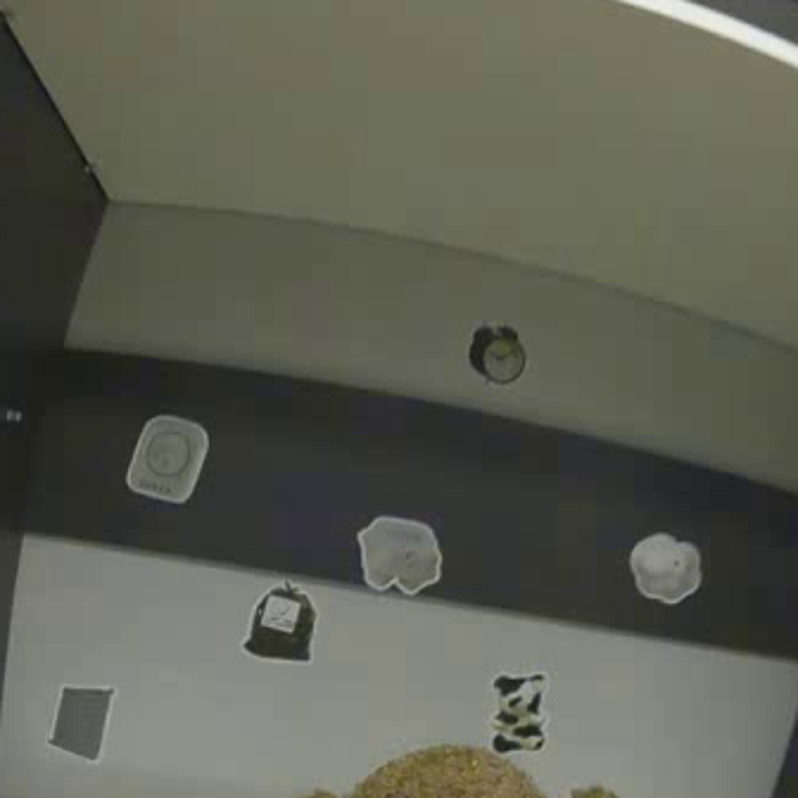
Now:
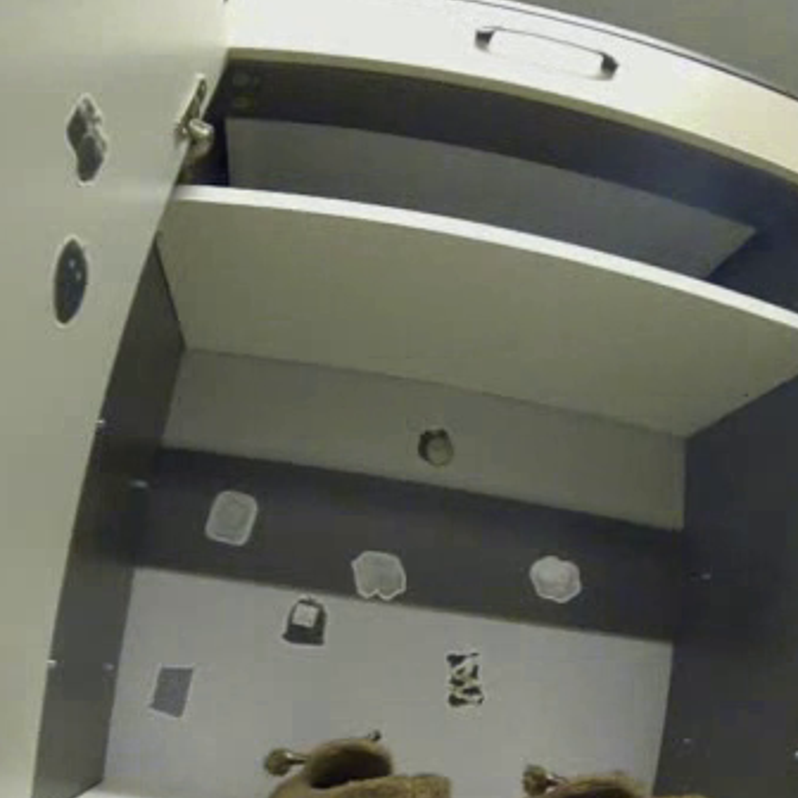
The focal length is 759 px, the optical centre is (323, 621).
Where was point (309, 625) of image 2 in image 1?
[288, 629]
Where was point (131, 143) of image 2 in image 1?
out of view
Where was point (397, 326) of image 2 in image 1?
[450, 156]
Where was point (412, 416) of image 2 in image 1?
[463, 308]
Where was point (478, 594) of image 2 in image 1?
[544, 587]
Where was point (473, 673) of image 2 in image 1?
[533, 705]
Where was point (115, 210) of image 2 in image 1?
out of view
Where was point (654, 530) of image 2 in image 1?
out of view
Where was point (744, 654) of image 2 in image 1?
out of view
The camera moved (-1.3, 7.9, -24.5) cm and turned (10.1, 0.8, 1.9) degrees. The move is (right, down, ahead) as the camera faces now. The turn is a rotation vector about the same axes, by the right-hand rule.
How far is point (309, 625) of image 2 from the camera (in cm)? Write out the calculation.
In image 1: (288, 629)
Lens distortion: small
With the camera's turn undone = (288, 629) rotated by (-10.1, -0.8, -1.9) degrees = (279, 766)
Shift in y = 766 - 625 = 141 px
Pixels from centre = 766 - 621 = 145 px
Depth = (focal length * move down - pixels from centre * move ahead) / shift = (759 * 7.9 - 145 * (-24.5)) / 141 = (5996.1 - (-3552.5)) / 141 = 9548.6 / 141 = 67.7 cm
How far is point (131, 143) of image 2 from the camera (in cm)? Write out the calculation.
In image 1: out of view, so can't triangulate
Depth by eye: about 30.5 cm
